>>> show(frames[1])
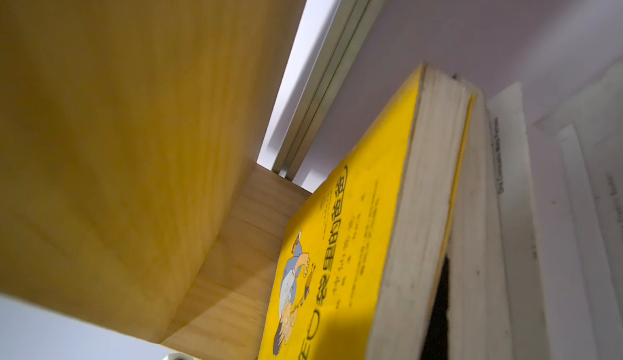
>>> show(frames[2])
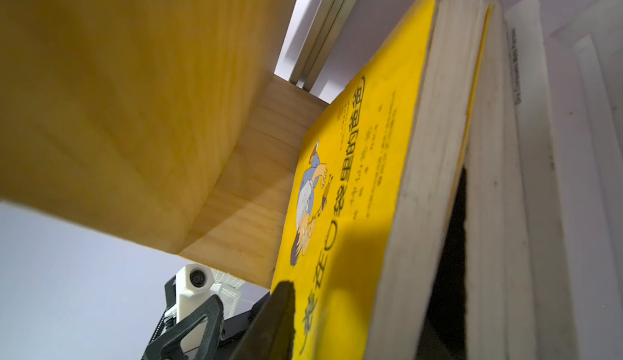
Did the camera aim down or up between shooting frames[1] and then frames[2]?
down
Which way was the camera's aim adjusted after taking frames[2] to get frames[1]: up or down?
up
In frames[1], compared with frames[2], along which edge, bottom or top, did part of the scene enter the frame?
top
